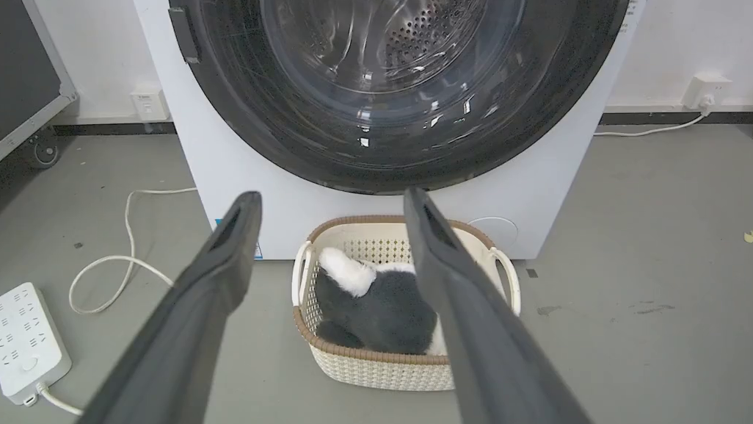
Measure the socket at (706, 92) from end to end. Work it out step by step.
Actual size ≈ 10.9 cm
Edges: (698, 109), (716, 73)
Apparent size = sqrt((716 - 698)^2 + (109 - 73)^2) = 40 px
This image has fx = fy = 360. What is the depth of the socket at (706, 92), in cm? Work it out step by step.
Depth = focal length * actual size / apparent size = 360 * 10.9 / 40 = 98.1 cm
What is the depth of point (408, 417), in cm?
50.9
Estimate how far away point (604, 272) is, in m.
0.684
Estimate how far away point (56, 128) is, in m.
1.209
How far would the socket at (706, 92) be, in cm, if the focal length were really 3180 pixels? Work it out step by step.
Depth = focal length * actual size / apparent size = 3180 * 10.9 / 40 = 866.5 cm
